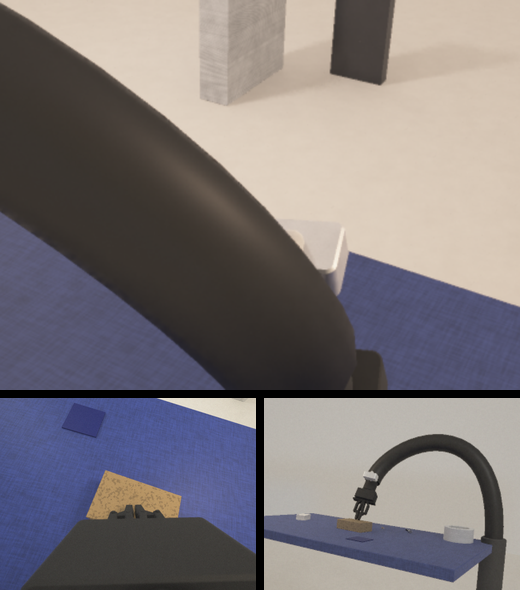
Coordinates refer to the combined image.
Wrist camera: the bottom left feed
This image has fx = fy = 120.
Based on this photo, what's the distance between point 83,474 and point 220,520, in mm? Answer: 246 mm
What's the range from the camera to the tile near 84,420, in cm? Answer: 23.1 cm
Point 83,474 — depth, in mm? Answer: 203 mm
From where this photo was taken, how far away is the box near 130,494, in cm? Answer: 16.7 cm
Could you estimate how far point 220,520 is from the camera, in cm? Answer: 21.1 cm
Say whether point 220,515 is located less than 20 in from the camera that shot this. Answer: yes
